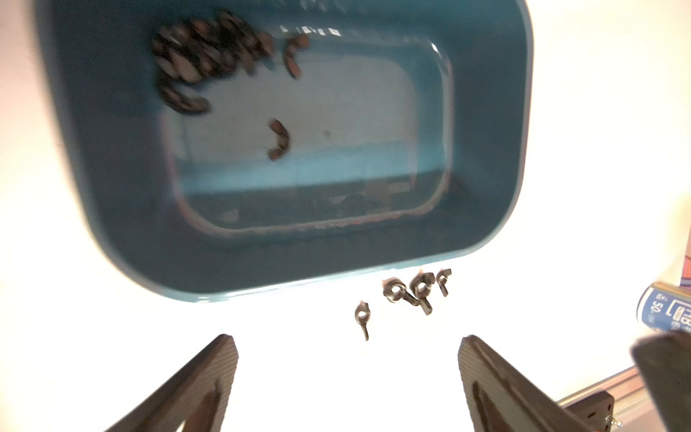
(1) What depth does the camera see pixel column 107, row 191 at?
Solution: 11cm
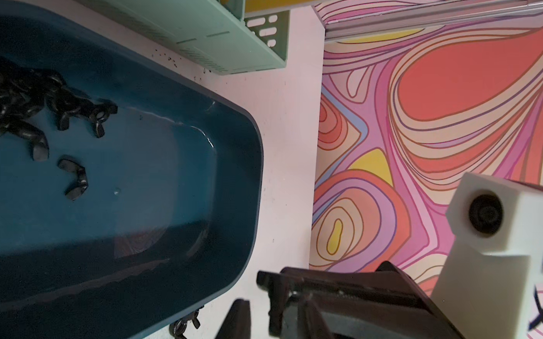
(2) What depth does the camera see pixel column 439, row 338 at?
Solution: 12cm
